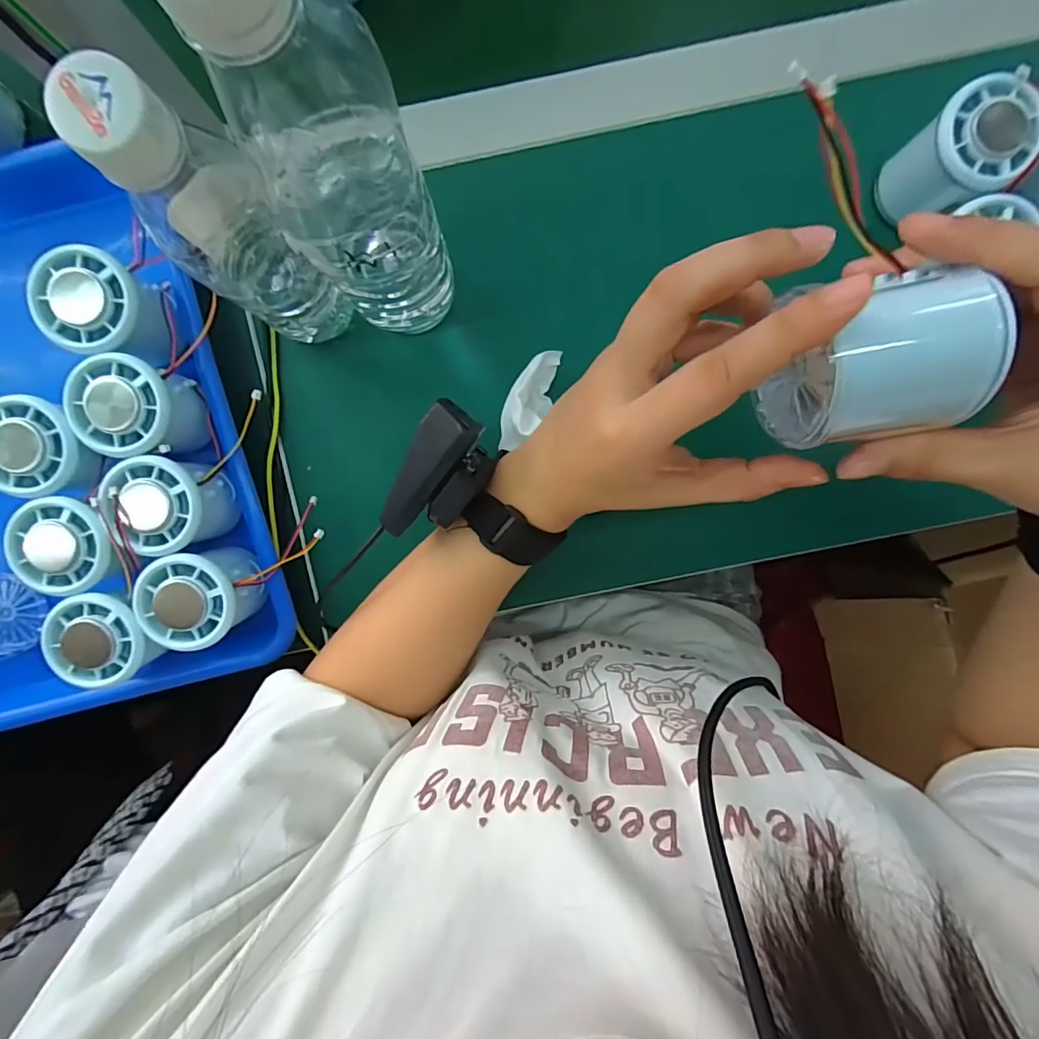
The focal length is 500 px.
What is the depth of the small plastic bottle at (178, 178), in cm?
25.2
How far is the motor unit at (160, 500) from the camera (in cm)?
29.7
